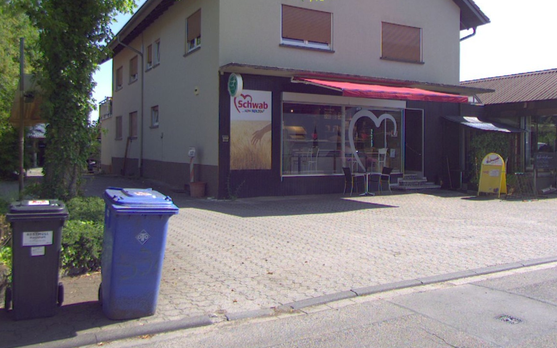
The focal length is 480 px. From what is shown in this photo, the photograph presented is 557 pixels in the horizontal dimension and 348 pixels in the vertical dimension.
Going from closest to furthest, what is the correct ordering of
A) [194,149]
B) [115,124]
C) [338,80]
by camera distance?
1. [338,80]
2. [194,149]
3. [115,124]

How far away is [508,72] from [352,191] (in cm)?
1109

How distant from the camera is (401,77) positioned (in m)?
15.8

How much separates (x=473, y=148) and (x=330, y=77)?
6.02m

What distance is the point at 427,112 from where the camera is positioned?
17715 mm

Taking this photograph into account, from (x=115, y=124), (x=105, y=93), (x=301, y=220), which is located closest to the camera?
(x=301, y=220)

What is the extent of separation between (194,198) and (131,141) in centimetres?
1097

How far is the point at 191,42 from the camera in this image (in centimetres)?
1614

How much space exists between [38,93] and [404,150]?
46.0 feet

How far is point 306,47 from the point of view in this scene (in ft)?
48.8

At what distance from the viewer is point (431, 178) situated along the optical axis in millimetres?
17970

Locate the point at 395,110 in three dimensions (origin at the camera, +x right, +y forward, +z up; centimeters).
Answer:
(444, 1811, 235)

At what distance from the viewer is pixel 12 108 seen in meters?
7.67

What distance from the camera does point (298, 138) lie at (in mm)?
20268

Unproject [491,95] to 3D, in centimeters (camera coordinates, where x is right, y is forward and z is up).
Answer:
(863, 1941, 307)

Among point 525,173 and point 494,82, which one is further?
point 494,82

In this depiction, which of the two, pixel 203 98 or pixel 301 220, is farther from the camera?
pixel 203 98

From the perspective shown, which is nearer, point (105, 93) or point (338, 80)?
point (338, 80)

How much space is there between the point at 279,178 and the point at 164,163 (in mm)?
5425

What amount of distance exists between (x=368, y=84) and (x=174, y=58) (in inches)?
277

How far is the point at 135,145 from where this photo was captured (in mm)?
22185

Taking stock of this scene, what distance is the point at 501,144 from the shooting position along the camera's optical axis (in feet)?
56.9

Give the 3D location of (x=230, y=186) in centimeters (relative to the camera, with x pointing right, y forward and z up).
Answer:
(-141, 1381, -32)
